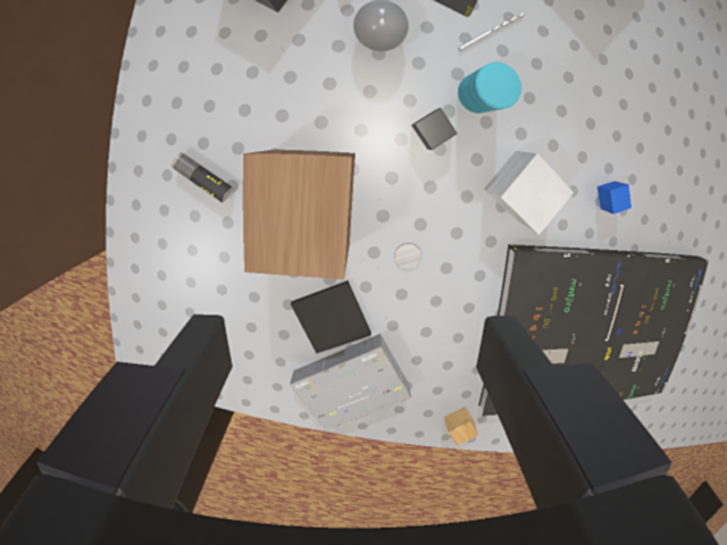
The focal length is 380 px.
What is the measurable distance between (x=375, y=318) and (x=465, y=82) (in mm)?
191

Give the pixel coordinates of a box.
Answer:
(351, 383)

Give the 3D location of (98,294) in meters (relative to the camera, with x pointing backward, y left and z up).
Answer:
(-1.077, 0.921, -0.077)

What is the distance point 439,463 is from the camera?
1.311m

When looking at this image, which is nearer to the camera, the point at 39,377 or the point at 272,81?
the point at 272,81

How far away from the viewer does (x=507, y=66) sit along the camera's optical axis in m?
0.189

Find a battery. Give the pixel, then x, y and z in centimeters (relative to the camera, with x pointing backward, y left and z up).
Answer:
(201, 177), at (-24.9, 11.7, 6.9)

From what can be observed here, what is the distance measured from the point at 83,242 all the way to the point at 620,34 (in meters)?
0.801

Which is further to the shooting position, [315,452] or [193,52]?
[315,452]

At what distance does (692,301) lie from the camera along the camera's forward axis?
278 millimetres

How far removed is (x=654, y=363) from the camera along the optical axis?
0.994 ft

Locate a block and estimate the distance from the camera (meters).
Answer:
(434,128), 0.230 meters

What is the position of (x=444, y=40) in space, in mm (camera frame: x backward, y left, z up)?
(-227, -58, 165)

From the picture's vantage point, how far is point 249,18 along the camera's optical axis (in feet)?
0.724

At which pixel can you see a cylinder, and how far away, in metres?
(490, 89), 0.194 metres

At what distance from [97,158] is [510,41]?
65.5cm

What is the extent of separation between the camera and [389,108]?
0.805 ft

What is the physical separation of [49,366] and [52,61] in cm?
145.9

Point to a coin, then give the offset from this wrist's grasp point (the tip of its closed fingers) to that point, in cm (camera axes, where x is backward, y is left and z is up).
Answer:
[408,256], offset (-16.0, -3.7, 3.6)

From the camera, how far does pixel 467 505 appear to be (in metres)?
1.423

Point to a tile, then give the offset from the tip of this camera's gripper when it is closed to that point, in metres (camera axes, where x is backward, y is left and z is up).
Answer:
(331, 317), offset (-0.174, 0.023, -0.012)

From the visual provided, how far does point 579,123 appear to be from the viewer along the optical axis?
243mm

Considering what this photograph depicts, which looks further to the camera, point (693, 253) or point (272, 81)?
point (693, 253)
